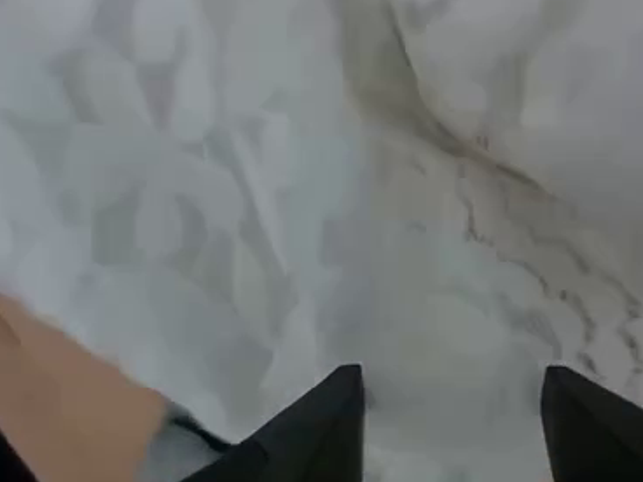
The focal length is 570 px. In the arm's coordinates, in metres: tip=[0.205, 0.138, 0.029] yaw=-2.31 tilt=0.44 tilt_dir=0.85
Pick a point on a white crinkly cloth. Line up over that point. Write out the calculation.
White crinkly cloth: pixel (290, 172)
Spot straight below the gripper: (510, 310)
Error right in the picture ≈ -0.061 m
Error up in the picture ≈ 0.030 m
Picture right, in the arm's axes = (cos(yaw), sin(yaw)) = (cos(-2.31), sin(-2.31)) = (-0.674, -0.739)
Picture up, in the arm's axes = (-sin(yaw), cos(yaw)) = (0.739, -0.674)
Move = error right * picture right + error up * picture up = -0.061 * (-0.674, -0.739) + 0.030 * (0.739, -0.674) = (0.063, 0.025) m
Target = tip + move = (0.205, 0.138) + (0.063, 0.025) = (0.268, 0.163) m
Distance to move = sqrt(0.063^2 + 0.025^2) = 0.068 m
Lined up already (within 0.02 m)? 0.068 >= 0.02, so no
